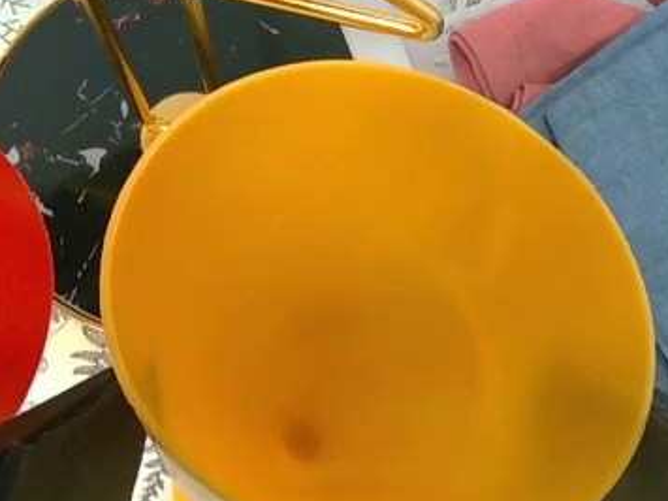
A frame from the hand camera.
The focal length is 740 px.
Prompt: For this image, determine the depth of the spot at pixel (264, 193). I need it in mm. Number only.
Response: 135

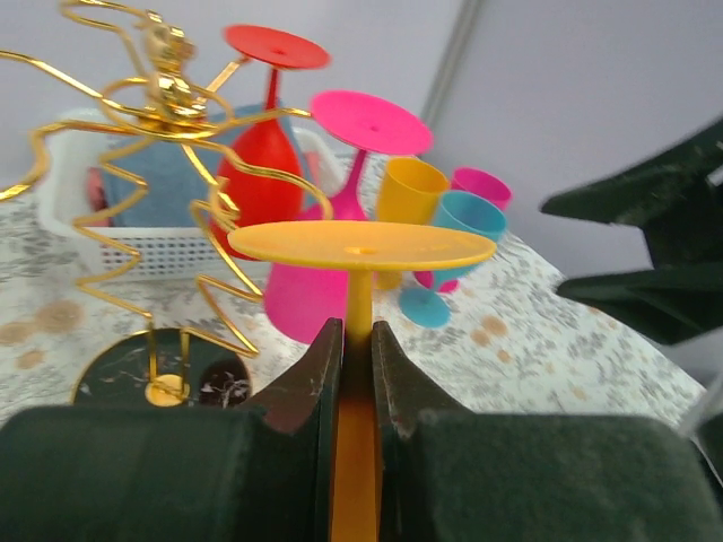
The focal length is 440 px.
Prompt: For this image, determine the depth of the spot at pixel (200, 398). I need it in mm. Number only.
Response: 407

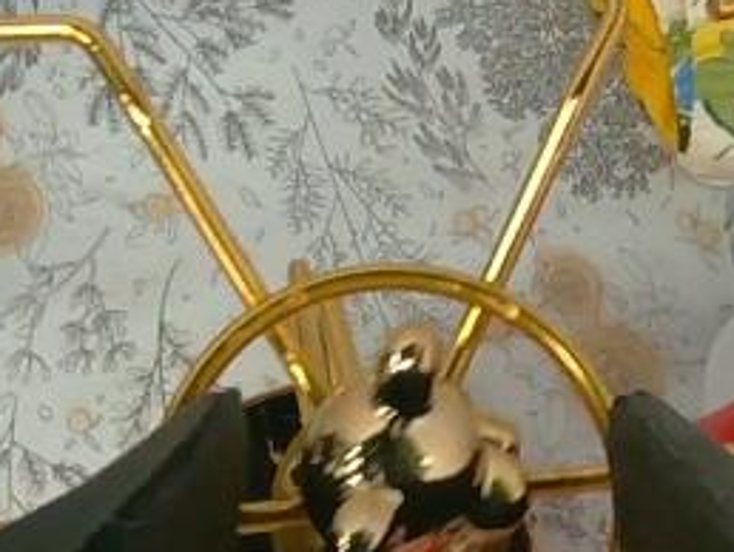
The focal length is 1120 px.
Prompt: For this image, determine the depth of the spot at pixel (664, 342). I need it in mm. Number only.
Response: 465

